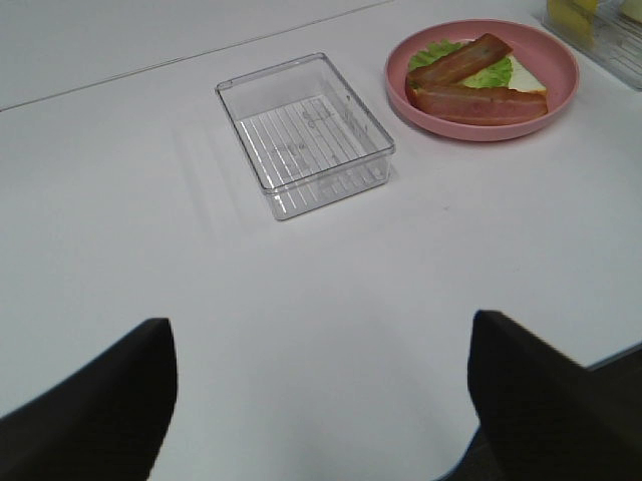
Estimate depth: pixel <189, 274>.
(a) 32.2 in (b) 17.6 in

(b) 17.6 in

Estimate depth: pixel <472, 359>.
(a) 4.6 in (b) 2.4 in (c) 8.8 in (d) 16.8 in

(a) 4.6 in

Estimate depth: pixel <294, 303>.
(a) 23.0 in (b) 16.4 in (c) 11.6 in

(b) 16.4 in

